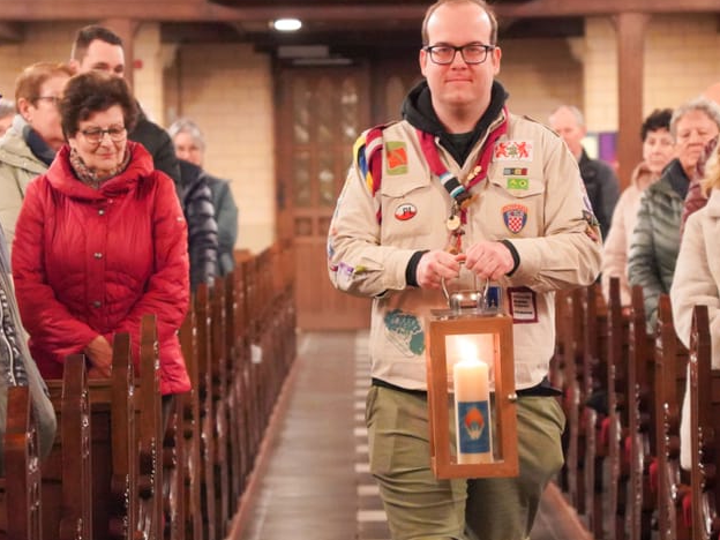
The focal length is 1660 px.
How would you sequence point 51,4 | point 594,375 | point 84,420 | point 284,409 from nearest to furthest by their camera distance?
1. point 84,420
2. point 594,375
3. point 284,409
4. point 51,4

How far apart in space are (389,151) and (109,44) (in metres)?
2.36

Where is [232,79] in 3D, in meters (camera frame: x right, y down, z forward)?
(-1.30, -1.94, 16.95)

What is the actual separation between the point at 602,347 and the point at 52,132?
2.68 metres

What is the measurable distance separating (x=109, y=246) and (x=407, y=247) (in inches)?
58.5

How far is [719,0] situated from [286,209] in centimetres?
507

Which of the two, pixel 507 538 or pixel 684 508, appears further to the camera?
pixel 684 508

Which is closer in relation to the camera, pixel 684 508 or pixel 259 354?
pixel 684 508

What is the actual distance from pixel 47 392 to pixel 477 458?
39.0 inches

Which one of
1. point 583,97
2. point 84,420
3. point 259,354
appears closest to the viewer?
point 84,420

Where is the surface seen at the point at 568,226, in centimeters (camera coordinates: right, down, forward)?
(45, -9, 361)

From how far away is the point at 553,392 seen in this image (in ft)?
11.9

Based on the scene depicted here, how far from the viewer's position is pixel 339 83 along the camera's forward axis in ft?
55.9

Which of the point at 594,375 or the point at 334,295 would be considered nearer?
the point at 594,375

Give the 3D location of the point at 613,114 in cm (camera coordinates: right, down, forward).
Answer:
(244, -149, 1602)

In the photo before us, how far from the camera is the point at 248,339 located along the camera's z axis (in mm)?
8701

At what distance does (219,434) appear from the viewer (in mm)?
6670

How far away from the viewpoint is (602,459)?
6.96 m

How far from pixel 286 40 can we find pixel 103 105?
11.7 meters

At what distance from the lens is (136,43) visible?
52.5 ft

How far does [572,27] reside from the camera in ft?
53.3

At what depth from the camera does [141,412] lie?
4.24 m

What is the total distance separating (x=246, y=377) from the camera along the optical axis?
8.33 metres
